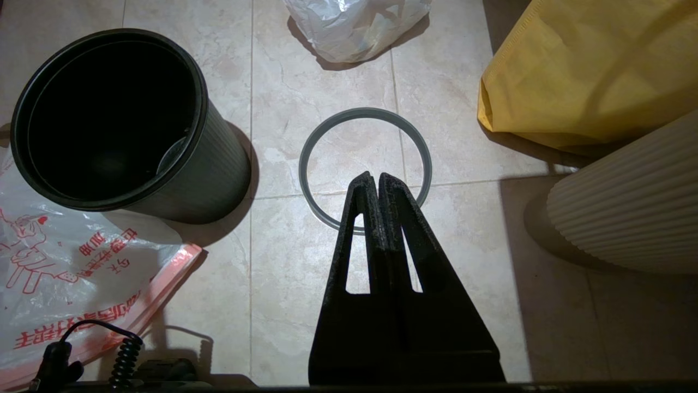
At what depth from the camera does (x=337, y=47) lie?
2.214 ft

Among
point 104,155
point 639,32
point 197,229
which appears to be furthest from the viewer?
point 197,229

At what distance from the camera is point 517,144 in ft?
2.258

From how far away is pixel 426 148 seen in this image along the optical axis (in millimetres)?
692

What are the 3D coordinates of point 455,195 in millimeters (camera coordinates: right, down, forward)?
(202, -4, 673)

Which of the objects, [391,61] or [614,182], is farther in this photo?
[391,61]

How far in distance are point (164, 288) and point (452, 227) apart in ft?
1.747

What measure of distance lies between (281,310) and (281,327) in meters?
0.029

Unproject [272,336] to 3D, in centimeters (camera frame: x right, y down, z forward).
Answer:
(-13.7, 25.0, 62.9)

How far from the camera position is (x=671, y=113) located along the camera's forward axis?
1.505ft

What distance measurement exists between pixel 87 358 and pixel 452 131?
0.791m

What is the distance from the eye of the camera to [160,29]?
79.2 cm

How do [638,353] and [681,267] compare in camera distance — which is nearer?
[681,267]

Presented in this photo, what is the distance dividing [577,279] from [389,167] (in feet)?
1.305

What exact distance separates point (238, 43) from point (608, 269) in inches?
34.01

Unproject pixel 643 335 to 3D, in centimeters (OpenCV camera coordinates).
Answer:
(50.9, 23.9, 60.0)

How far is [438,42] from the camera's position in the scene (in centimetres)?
74.7

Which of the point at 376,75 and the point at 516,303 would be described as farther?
the point at 376,75

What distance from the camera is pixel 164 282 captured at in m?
0.620

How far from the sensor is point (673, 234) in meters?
0.373

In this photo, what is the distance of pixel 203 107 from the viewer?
0.460 metres

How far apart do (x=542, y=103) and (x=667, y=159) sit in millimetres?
233

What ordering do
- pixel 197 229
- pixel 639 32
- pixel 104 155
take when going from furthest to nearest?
pixel 197 229, pixel 104 155, pixel 639 32
